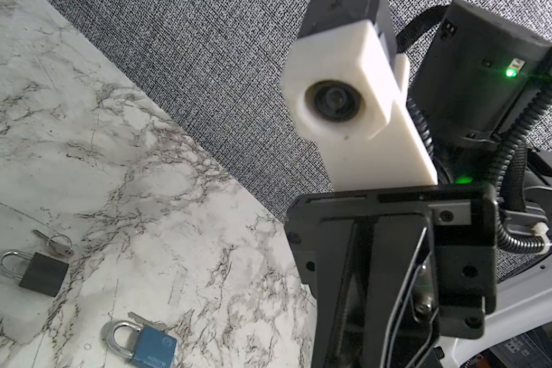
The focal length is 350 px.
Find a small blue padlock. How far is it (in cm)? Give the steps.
Pixel: (152, 353)
Endpoints: (109, 321), (172, 362)
Size in pixels = √((172 − 109)² + (362 − 321)²) = 75 px
Real size ≈ 6.8 cm
Distance = focal length × real size / size in pixels = 350 × 6.8 / 75 = 31.7 cm
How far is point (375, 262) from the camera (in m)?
0.144
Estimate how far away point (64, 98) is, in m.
0.465
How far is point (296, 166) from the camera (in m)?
0.701
